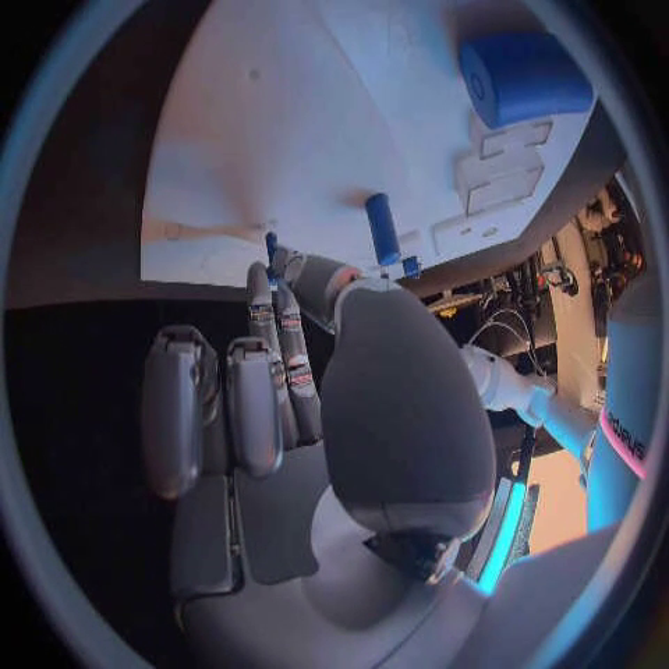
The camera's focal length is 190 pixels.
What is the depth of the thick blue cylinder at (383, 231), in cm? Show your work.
Real span ~ 4.4 cm
Edge pixels: (375, 194), (390, 263)
Span in the image = sqrt((390 - 375)**2 + (263 - 194)**2) = 71 px
Depth = focal length * real span / span in the image = 190 * 4.4 / 71 = 11.8 cm
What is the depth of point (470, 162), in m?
0.09
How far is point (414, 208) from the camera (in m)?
0.15
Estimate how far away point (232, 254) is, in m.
0.16
